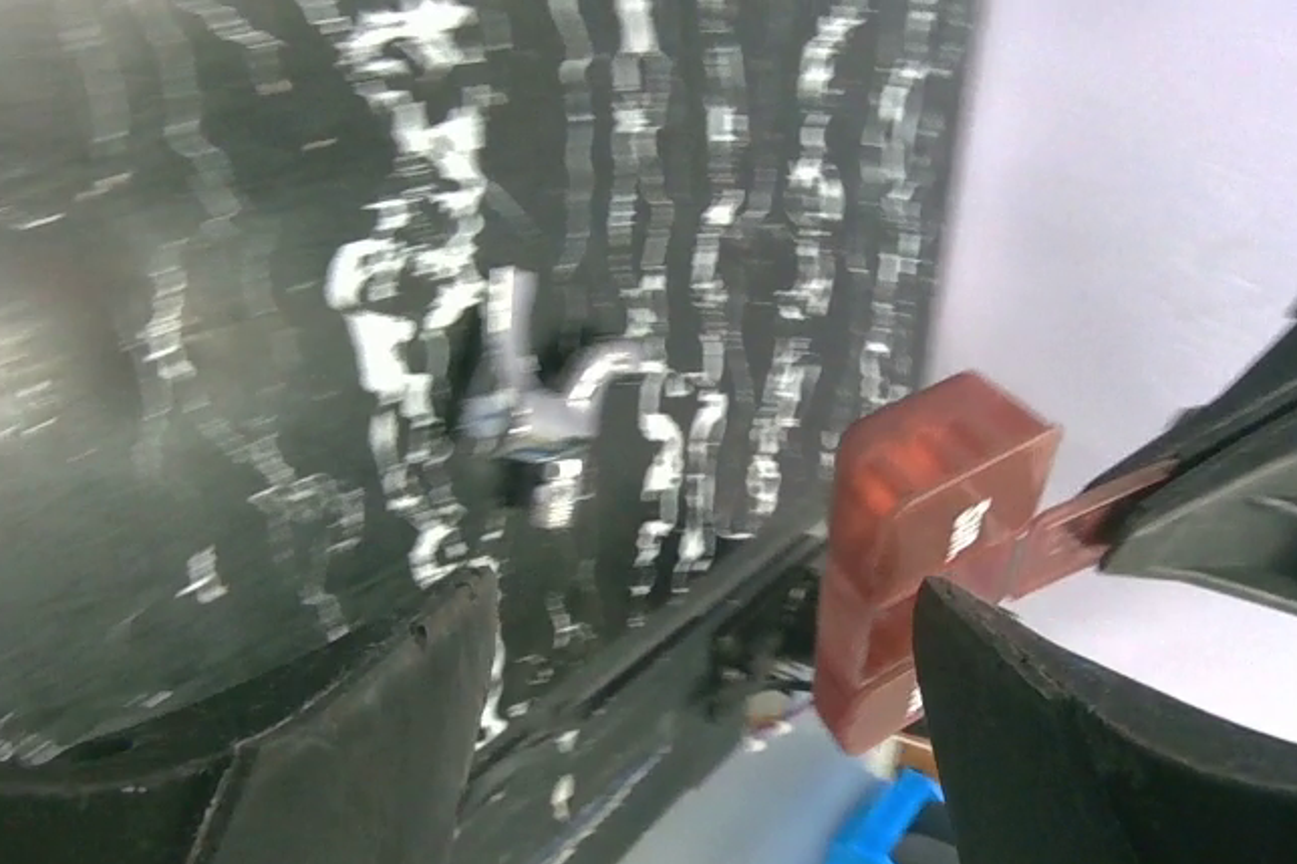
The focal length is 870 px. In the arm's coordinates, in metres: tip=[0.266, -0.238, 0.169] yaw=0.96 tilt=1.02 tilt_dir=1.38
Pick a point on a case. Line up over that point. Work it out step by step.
Case: pixel (925, 542)
Going straight down, the gripper lands at: (198, 381)
Error right in the picture ≈ 0.026 m
Error up in the picture ≈ 0.007 m (measured in the arm's xy plane; from this camera angle, the point appears below the landing spot)
Picture right, in the arm's axes = (cos(yaw), sin(yaw)) = (cos(0.96), sin(0.96)) = (0.574, 0.819)
Picture up, in the arm's axes = (-sin(yaw), cos(yaw)) = (-0.819, 0.574)
Move = error right × picture right + error up × picture up = 0.026 × (0.574, 0.819) + 0.007 × (-0.819, 0.574) = (0.009, 0.025) m
New position = tip + move = (0.266, -0.238) + (0.009, 0.025) = (0.275, -0.213) m
Length of the move = √(0.009² + 0.025²) = 0.027 m
Already lined up (within 0.02 m)? 0.027 ≥ 0.02, so no
